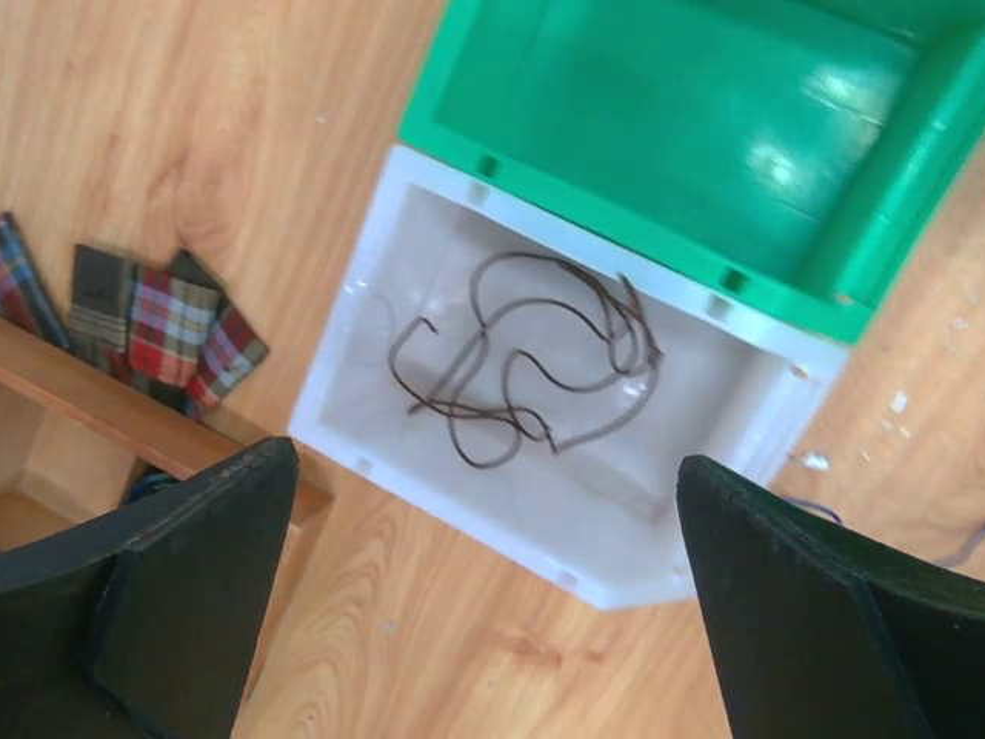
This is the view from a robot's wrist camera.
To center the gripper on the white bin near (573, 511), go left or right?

Pretty sure it's right.

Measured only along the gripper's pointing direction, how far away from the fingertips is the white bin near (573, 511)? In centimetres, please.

5.9 cm.

